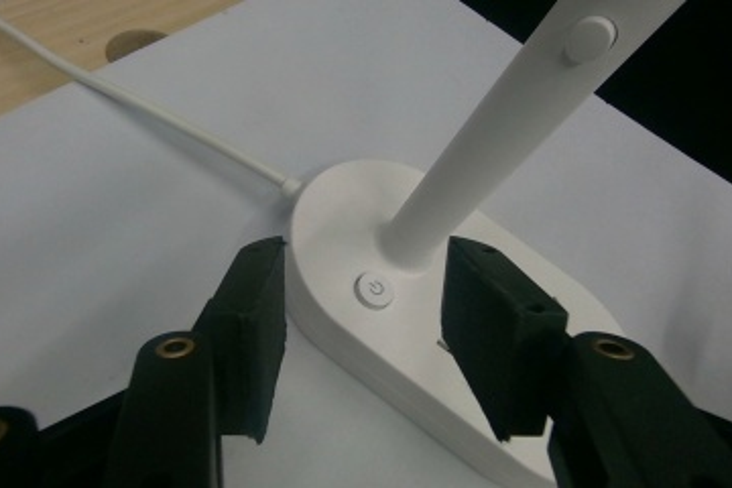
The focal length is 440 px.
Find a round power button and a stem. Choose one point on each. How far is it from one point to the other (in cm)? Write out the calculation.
Round power button: at (375, 291), depth ≈ 17.8 cm
Stem: at (493, 143), depth ≈ 13.1 cm
Difference in the image plane ≈ 5.8 cm
Depth difference = 17.8 - 13.1 = 4.7 cm
Distance = √(difference in the image plane² + depth difference²) = √(5.8² + 4.7²) = 7.5 cm
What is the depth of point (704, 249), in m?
0.307
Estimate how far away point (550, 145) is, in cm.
31.6
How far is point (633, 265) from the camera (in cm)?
27.8
